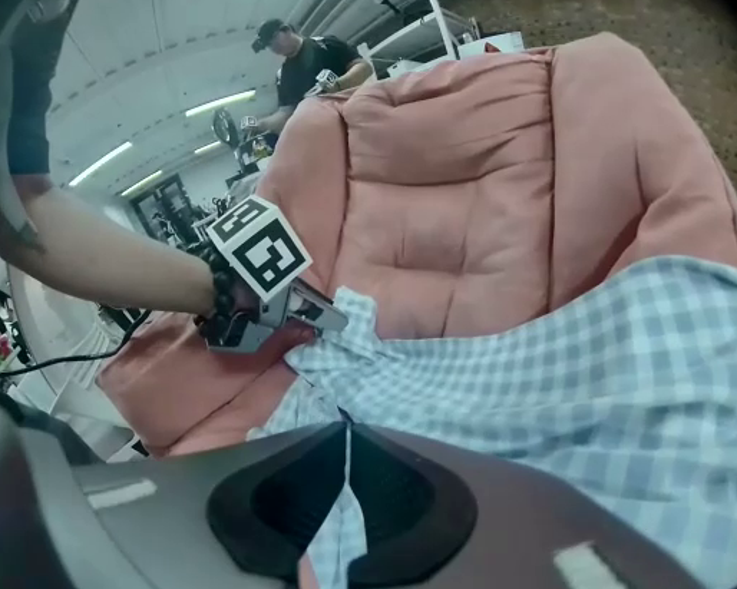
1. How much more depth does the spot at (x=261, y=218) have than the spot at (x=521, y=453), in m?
0.071
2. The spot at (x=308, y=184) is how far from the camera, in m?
0.349
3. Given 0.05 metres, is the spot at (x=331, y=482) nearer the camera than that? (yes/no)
no
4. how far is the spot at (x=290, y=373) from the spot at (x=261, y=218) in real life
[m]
0.243
